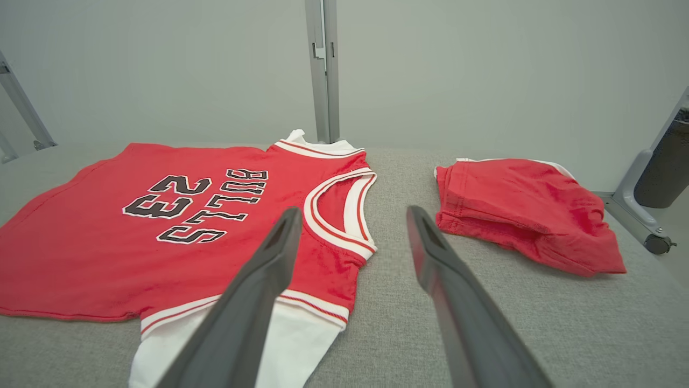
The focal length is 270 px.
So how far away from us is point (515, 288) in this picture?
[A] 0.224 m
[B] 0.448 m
A
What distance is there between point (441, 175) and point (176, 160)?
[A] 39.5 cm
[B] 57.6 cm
A
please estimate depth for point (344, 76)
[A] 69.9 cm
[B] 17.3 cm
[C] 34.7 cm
A
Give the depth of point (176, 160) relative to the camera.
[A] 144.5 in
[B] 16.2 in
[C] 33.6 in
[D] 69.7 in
B
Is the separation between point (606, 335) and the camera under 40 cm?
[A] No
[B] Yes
B
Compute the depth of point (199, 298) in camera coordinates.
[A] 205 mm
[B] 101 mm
A
